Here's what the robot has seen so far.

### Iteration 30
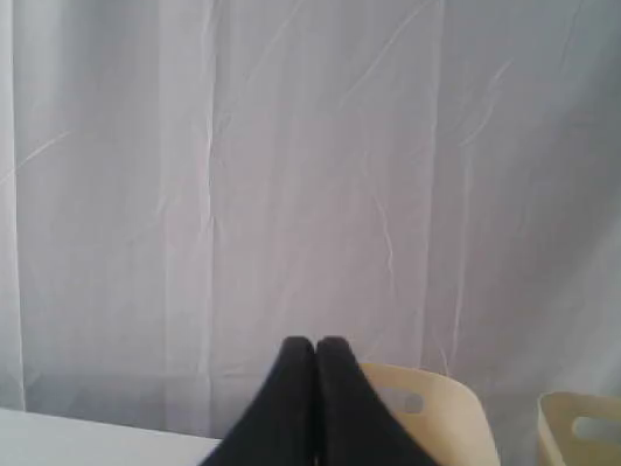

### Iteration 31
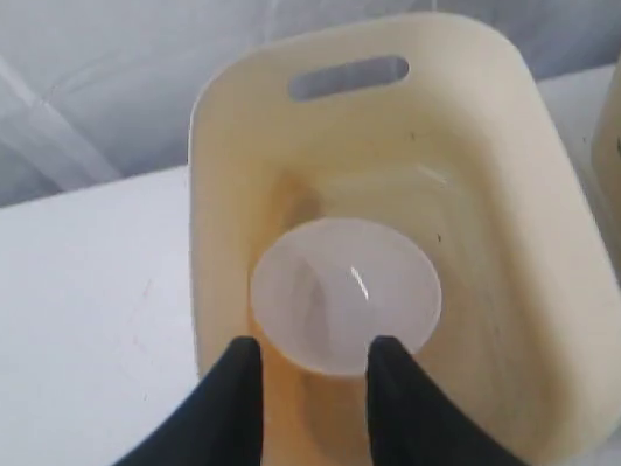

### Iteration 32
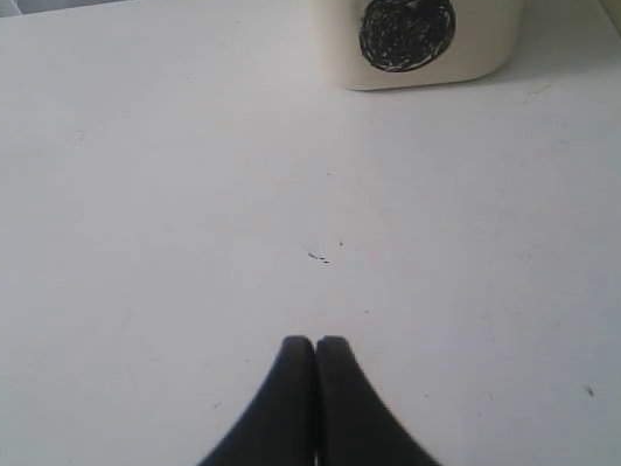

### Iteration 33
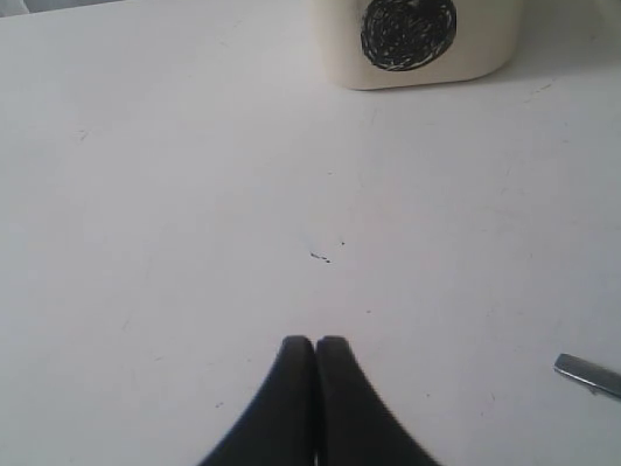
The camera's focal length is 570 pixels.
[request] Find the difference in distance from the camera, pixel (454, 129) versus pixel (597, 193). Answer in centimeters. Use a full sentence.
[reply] From the camera, pixel (454, 129) is more distant than pixel (597, 193) by 6.5 centimeters.
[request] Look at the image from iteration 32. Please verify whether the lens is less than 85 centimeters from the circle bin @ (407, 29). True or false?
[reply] True
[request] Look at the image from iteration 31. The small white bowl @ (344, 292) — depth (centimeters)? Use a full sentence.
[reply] The camera is separated from the small white bowl @ (344, 292) by 40.1 centimeters.
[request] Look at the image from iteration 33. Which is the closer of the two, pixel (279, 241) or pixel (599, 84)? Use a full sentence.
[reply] Checking pixel (279, 241) against pixel (599, 84), the one with less depth is pixel (279, 241).
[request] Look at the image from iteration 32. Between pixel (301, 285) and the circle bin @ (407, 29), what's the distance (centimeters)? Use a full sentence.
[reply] In the real scene, pixel (301, 285) and the circle bin @ (407, 29) are separated by 19.6 centimeters, point to point.
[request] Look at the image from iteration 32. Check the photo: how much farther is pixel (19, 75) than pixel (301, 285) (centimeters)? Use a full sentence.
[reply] Behind pixel (301, 285), at a greater camera distance, sits pixel (19, 75), by 26.3 centimeters.
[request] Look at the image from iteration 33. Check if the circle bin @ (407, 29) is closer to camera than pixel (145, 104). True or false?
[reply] True
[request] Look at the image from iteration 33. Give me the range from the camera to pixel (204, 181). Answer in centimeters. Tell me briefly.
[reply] Looking through the camera, pixel (204, 181) is about 36.4 centimeters away.
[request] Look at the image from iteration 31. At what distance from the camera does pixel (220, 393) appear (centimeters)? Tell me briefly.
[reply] The range from the camera to pixel (220, 393) is 9.2 centimeters.
